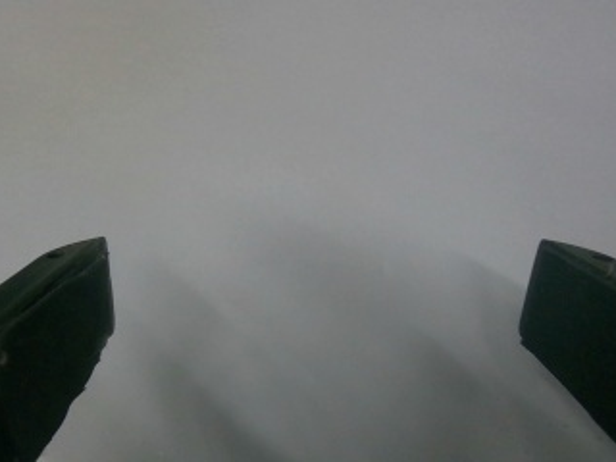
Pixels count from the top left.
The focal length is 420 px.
<question>I'd like to know the distance between the plain table near (280, 126) and the spot at pixel (253, 324).</question>
<answer>9.0 centimetres.</answer>
<question>does the camera sit more than 8 centimetres from the plain table near (280, 126)</question>
<answer>Yes.</answer>
<question>Can you see whether the spot at pixel (135, 216) or the spot at pixel (570, 278) is farther from the camera?</question>
<answer>The spot at pixel (135, 216).</answer>
<question>What's the distance from my viewpoint to the spot at pixel (164, 432)?</question>
<answer>10.9 centimetres.</answer>
<question>In this image, is the spot at pixel (176, 353) over 23 centimetres away from the camera?</question>
<answer>No.</answer>
<question>Let me check the distance from the spot at pixel (164, 432) to the spot at pixel (6, 341).</question>
<answer>6.8 centimetres.</answer>
<question>Depth reading at the spot at pixel (595, 37)?</question>
<answer>20.5 centimetres.</answer>
<question>Can you tell how far the spot at pixel (6, 341) is from the camera?</question>
<answer>5.4 centimetres.</answer>
